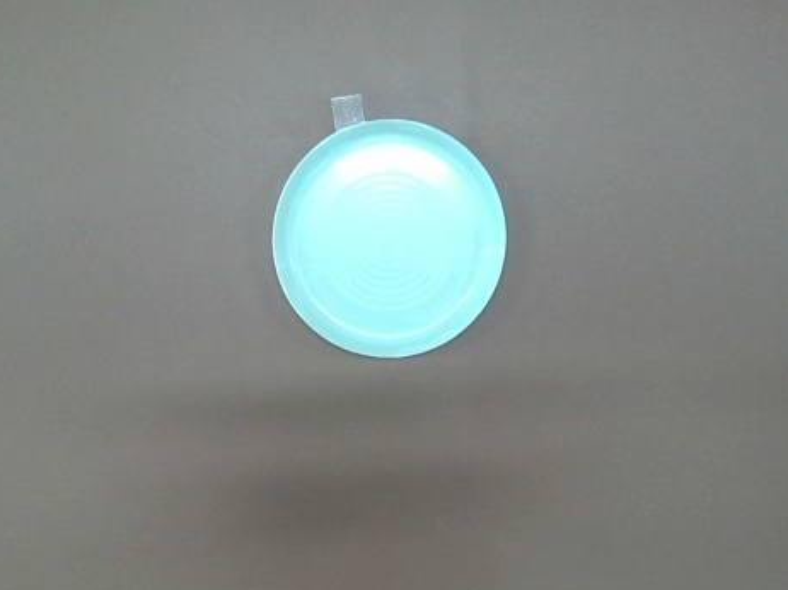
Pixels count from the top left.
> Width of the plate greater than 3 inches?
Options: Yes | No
Yes
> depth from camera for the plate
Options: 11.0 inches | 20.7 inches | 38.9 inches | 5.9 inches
20.7 inches
